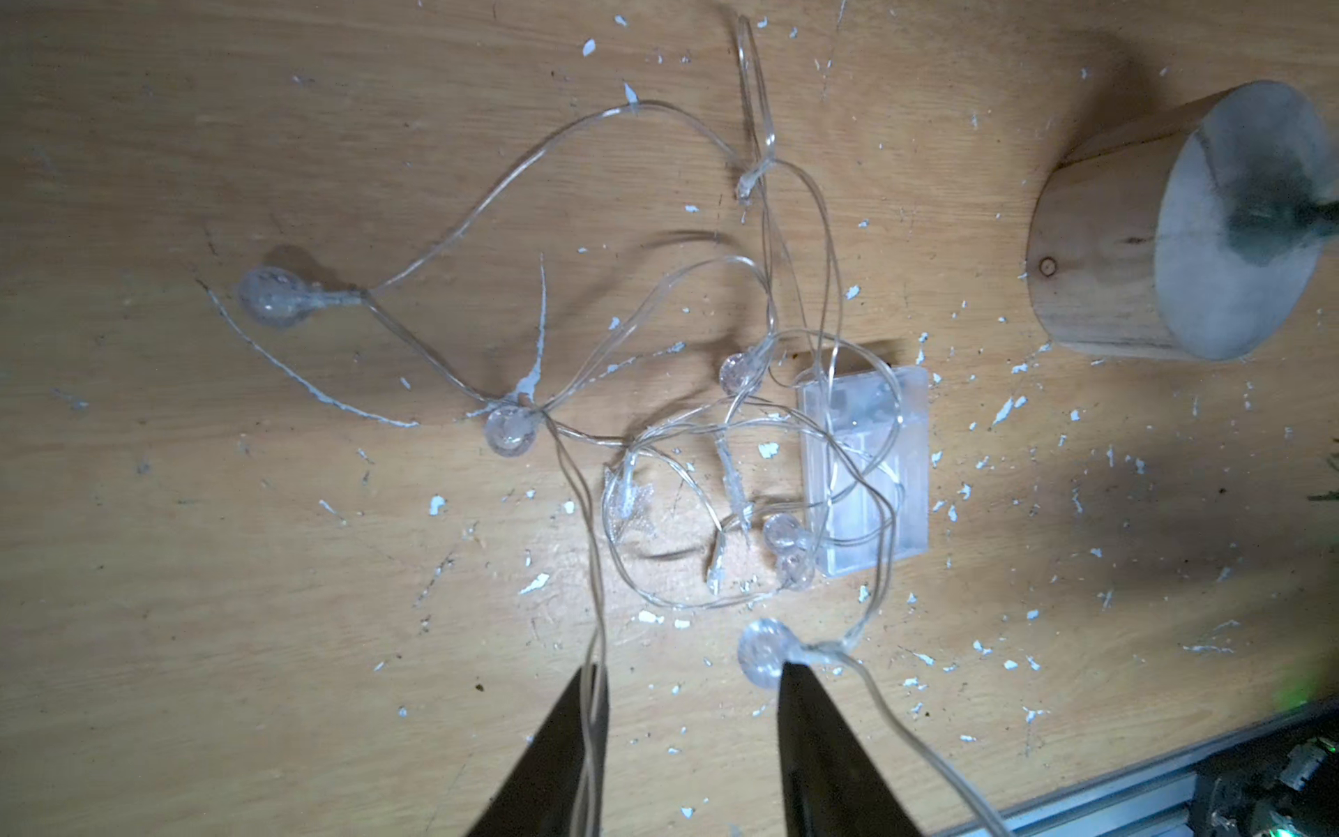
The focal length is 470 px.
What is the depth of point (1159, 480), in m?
0.27
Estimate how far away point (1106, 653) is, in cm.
28.2
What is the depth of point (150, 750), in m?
0.16
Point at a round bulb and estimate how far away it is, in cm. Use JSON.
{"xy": [769, 646], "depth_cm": 21.5}
